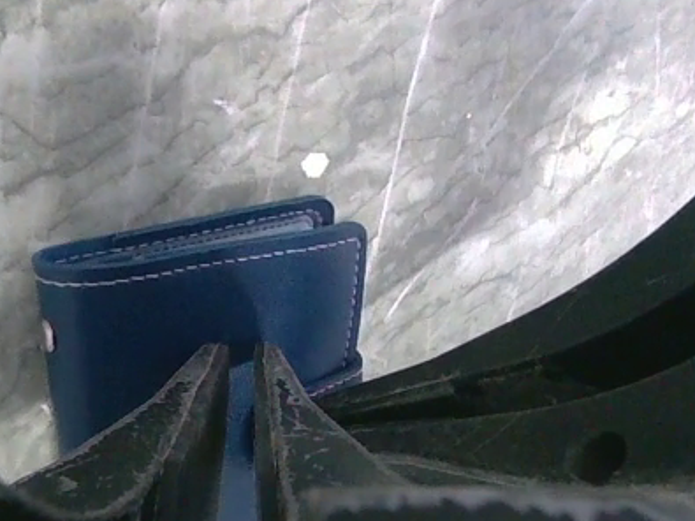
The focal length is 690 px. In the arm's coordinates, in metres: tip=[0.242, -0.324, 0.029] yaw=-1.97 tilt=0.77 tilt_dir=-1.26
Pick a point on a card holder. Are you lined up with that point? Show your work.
Card holder: pixel (132, 300)
Where the gripper would land, going straight down: (260, 356)
Error right in the picture ≈ -0.027 m
Error up in the picture ≈ 0.020 m
Picture right, in the arm's axes = (cos(yaw), sin(yaw)) = (cos(-1.97), sin(-1.97)) = (-0.389, -0.921)
Picture up, in the arm's axes = (-sin(yaw), cos(yaw)) = (0.921, -0.389)
Move = error right * picture right + error up * picture up = -0.027 * (-0.389, -0.921) + 0.020 * (0.921, -0.389) = (0.029, 0.017) m
New position = tip + move = (0.242, -0.324) + (0.029, 0.017) = (0.271, -0.307) m
Distance to move = sqrt(0.029^2 + 0.017^2) = 0.034 m
Lined up (within 0.02 m)? 0.034 >= 0.02, so no
